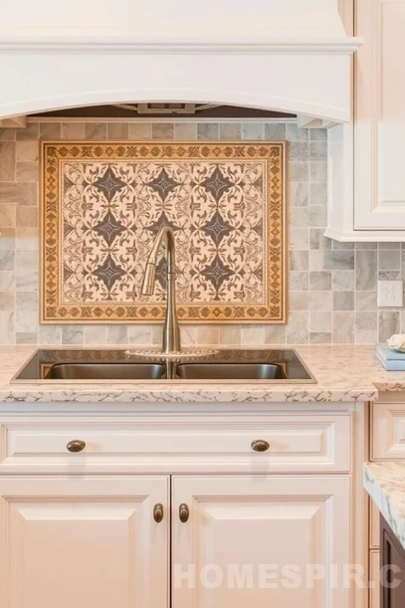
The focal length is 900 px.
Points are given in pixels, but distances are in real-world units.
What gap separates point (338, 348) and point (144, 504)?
0.96 meters

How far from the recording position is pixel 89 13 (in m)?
2.64

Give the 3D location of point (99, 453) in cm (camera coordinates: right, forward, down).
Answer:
(-29, 250, 42)

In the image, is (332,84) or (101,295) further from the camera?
(101,295)

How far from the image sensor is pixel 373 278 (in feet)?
10.4

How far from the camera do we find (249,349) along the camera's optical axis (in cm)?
312

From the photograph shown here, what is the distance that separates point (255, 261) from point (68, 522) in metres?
1.14

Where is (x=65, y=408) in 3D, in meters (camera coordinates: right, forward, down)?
(-0.38, 2.48, 0.29)

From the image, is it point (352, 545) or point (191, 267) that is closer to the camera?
point (352, 545)

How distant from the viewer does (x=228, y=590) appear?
255 cm

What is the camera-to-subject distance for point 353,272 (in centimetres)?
316

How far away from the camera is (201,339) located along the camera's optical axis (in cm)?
315

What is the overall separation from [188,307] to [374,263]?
0.67 meters

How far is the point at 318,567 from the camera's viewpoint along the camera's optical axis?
2.56 m

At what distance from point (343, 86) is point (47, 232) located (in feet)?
3.71

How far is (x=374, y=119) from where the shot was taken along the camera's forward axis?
9.19ft

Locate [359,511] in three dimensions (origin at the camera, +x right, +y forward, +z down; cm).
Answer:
(44, 256, 58)

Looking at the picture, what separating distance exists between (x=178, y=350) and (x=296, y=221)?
0.61 meters

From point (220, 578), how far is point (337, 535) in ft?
1.15

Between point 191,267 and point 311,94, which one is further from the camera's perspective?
point 191,267

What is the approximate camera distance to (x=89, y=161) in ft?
10.1
